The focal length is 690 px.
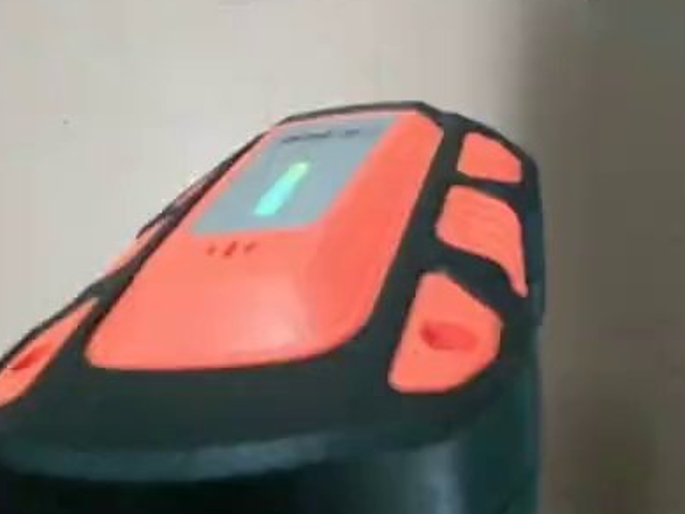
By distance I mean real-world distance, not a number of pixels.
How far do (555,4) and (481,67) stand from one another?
4.8cm

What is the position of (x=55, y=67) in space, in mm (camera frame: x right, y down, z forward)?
(-160, -105, 409)

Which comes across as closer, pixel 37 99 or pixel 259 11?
pixel 259 11

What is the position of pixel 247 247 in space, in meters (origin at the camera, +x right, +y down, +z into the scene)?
(-0.011, -0.001, 0.085)

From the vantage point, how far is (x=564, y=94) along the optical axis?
366 mm

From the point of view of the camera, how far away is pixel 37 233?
44.1 centimetres

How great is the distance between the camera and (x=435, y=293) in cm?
7.4

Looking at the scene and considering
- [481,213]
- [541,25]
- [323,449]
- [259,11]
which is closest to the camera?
[323,449]

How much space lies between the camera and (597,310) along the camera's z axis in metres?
0.395

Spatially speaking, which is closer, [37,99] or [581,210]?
[581,210]

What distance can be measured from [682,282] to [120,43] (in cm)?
34.5

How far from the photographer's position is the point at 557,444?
0.423m

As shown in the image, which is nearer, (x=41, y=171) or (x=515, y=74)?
(x=515, y=74)

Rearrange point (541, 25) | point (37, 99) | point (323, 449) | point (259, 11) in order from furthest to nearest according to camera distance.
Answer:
point (37, 99) → point (259, 11) → point (541, 25) → point (323, 449)

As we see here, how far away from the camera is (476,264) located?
0.262 ft

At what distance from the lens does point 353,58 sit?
1.246ft

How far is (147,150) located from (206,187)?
12.69 inches

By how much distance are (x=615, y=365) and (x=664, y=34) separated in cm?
18.9

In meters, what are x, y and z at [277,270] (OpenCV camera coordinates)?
(-0.007, 0.002, 0.078)

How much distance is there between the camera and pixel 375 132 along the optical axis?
0.383ft

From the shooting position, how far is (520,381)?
0.064m

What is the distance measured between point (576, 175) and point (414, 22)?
0.120 metres

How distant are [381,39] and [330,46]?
2.8 centimetres
